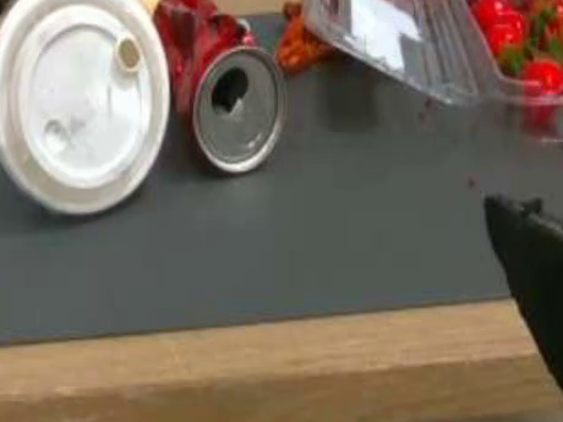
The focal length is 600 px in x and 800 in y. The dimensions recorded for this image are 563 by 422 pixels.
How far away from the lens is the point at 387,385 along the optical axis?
0.217m

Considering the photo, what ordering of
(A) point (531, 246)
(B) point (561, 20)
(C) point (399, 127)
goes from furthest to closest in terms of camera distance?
(B) point (561, 20) > (C) point (399, 127) > (A) point (531, 246)

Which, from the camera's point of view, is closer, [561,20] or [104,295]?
[104,295]

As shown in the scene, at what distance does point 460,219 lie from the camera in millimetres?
292

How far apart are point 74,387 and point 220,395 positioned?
0.170 feet

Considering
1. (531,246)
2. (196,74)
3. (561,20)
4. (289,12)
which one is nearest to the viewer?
(531,246)

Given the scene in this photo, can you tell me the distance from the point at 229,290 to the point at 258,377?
43 mm

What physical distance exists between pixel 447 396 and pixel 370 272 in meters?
0.052

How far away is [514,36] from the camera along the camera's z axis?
431 mm

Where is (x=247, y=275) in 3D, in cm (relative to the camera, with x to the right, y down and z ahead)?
(-1.5, 2.1, 25.4)

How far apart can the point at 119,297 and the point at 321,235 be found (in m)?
0.095

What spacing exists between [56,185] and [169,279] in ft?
0.225

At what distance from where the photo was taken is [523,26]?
0.441 metres

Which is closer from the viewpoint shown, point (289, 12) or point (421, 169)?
point (421, 169)

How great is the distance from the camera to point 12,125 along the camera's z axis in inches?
10.23

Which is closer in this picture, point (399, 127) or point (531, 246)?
point (531, 246)

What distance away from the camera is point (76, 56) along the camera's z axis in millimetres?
267

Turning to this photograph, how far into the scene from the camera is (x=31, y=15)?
258 mm

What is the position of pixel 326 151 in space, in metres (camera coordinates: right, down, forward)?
(0.024, -0.026, 0.351)

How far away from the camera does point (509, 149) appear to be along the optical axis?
0.350 meters

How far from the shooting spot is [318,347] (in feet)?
0.727

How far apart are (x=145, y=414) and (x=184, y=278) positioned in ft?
0.188

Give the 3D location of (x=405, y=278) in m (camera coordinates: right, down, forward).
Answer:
(0.049, 0.021, 0.257)
